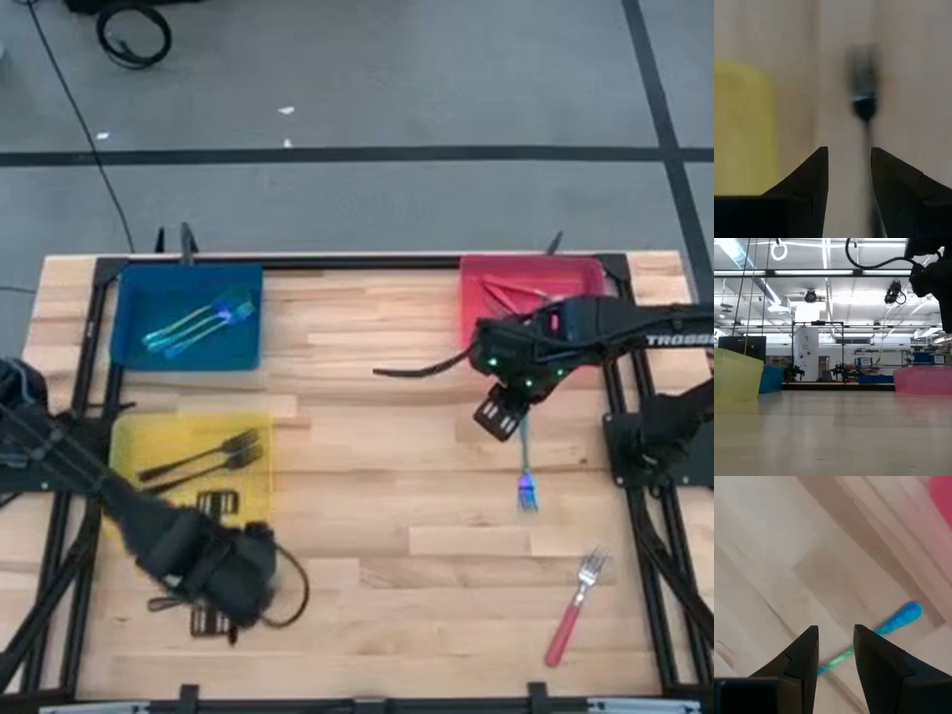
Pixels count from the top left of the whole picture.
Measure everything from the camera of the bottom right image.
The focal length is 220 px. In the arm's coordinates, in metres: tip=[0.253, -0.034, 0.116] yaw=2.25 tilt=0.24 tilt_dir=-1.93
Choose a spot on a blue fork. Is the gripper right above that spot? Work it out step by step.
Blue fork: at (899, 619)
Going straight down, the gripper lands at: (841, 595)
Offset right in the image: about 0.062 m
Offset up in the image: about -0.024 m
Image right, in the arm's axes = (cos(yaw), sin(yaw)) = (cos(2.25), sin(2.25)) = (-0.628, 0.778)
Image up, in the arm's axes = (-sin(yaw), cos(yaw)) = (-0.778, -0.628)
Move = offset right * image right + offset up * image up = 0.062 * (-0.628, 0.778) + (-0.024) * (-0.778, -0.628) = (-0.020, 0.063) m
Goal = tip + move = (0.253, -0.034) + (-0.020, 0.063) = (0.233, 0.029) m
Distance to move = sqrt((-0.020)^2 + 0.063^2) = 0.066 m
Lined up (within 0.02 m)? 0.066 >= 0.02, so no
